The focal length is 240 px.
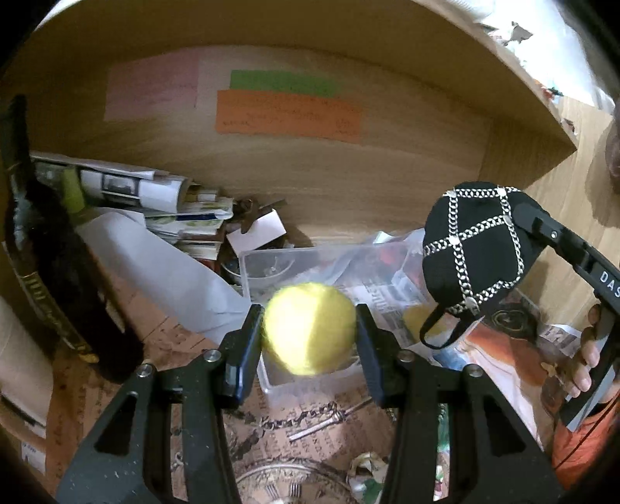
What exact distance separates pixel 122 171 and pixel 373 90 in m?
0.335

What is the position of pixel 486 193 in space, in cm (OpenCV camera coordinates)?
(14.3, -4.6, 15.0)

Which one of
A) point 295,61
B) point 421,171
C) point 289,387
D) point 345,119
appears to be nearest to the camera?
point 289,387

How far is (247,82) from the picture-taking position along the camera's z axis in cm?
24.5

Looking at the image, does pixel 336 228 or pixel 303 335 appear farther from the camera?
pixel 336 228

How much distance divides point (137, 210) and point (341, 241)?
1.093 feet

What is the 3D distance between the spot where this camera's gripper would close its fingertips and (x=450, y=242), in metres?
0.113

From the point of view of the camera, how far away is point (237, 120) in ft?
0.895

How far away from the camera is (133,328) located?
0.198 meters

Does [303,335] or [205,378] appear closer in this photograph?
[205,378]

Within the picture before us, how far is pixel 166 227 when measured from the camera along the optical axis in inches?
8.14

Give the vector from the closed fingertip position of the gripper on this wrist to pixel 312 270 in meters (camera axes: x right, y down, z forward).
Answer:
(0.005, -0.007, 0.197)

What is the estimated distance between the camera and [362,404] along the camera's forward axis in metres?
0.197

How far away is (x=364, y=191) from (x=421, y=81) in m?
0.216

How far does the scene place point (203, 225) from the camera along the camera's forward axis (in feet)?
0.746

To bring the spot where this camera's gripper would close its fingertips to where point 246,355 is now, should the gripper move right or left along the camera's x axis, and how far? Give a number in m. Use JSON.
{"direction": "left", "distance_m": 0.023}

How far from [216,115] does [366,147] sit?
0.224m

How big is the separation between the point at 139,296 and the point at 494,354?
0.441m

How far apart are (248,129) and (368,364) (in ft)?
1.007

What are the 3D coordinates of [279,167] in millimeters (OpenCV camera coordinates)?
(-43, -120, 326)

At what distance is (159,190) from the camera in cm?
18.0

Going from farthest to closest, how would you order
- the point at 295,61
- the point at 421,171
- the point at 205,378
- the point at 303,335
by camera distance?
the point at 421,171 → the point at 295,61 → the point at 303,335 → the point at 205,378

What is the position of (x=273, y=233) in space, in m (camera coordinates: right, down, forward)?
(-0.046, -0.022, 0.302)

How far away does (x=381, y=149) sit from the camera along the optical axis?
1.129 ft

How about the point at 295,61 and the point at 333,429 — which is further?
the point at 295,61

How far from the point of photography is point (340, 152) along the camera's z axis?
0.334m

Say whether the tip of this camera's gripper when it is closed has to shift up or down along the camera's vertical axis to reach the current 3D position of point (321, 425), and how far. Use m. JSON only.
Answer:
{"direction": "down", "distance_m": 0.127}
